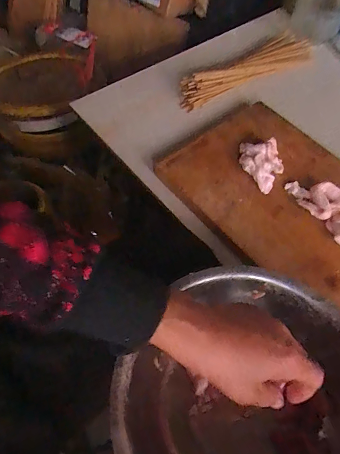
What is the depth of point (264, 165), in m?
0.446
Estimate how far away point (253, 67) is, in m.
0.554
